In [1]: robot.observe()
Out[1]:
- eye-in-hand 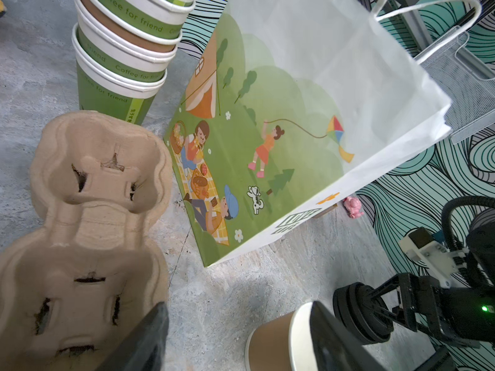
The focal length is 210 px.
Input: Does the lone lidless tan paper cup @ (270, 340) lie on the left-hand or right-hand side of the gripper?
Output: right
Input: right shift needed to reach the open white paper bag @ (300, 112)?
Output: yep
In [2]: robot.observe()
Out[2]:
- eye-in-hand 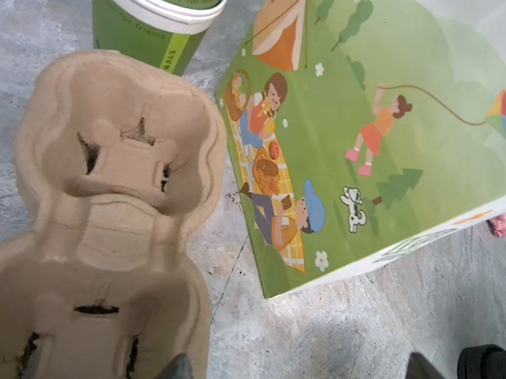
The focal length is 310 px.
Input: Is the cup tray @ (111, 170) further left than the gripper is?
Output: yep
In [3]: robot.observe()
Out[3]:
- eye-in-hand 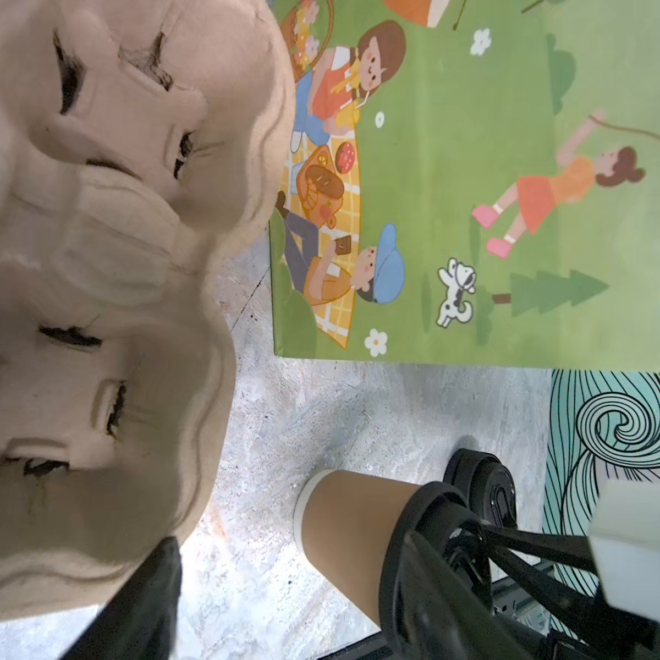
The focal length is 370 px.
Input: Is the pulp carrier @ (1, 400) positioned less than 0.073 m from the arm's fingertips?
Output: nope
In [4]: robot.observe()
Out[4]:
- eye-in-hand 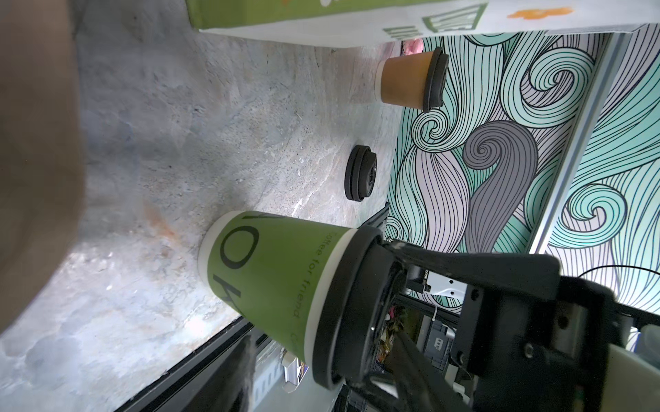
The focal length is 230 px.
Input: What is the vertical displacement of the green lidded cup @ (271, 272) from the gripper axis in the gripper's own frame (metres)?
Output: up 0.004
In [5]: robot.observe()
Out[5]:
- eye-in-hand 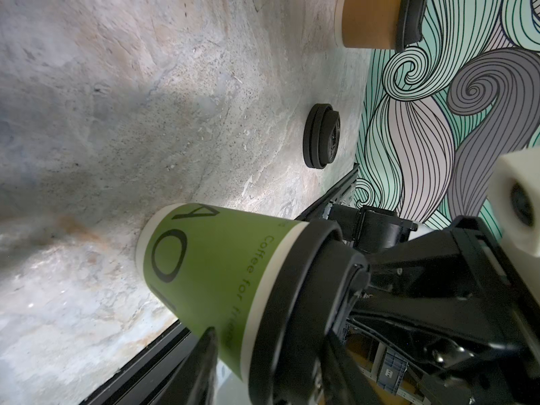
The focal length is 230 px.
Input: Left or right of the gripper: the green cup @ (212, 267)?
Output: left
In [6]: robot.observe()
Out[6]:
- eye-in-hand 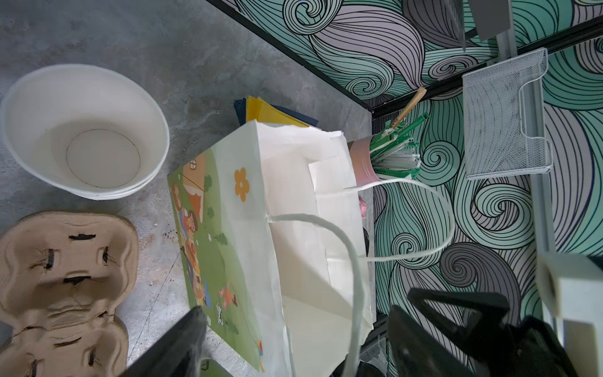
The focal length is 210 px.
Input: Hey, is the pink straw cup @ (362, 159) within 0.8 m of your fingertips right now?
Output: yep
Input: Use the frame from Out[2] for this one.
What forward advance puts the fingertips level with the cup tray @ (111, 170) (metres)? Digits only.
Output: 0.130
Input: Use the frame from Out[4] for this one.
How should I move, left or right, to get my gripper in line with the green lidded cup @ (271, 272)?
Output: left
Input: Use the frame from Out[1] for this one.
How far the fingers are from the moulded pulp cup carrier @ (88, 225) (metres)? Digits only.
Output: 0.131
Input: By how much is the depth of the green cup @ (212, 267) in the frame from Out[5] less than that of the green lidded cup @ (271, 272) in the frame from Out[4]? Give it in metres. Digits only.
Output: 0.020
